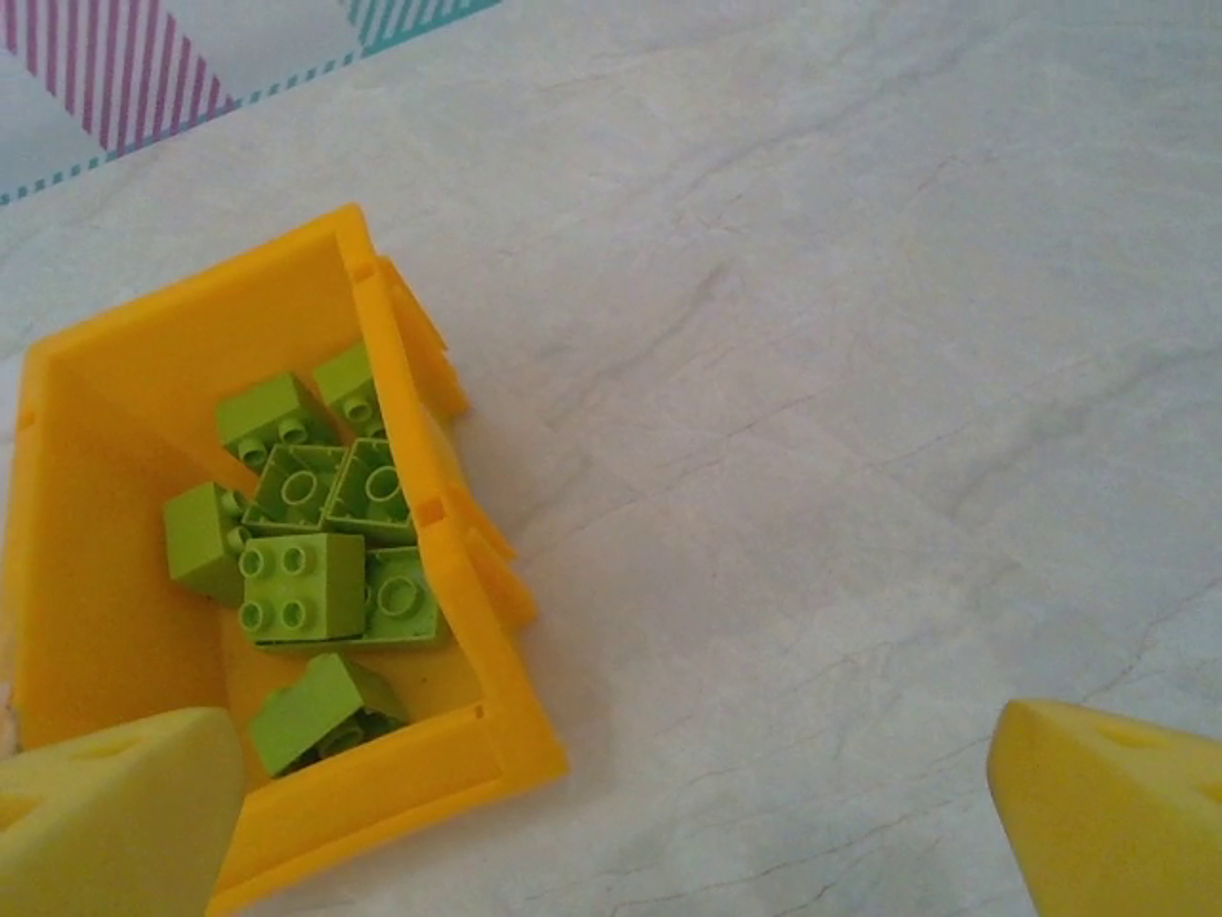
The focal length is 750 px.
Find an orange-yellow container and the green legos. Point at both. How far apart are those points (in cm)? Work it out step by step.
Orange-yellow container: pixel (115, 497), depth ≈ 23.9 cm
Green legos: pixel (316, 554), depth ≈ 22.7 cm
Gap in the image plane ≈ 7.2 cm
Depth gap = 23.9 − 22.7 = 1.2 cm
Total distance = √(gap in the image plane² + depth gap²) = √(7.2² + 1.2²) = 7.3 cm
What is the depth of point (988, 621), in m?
0.212
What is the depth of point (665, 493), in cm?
25.5
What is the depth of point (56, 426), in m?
0.228
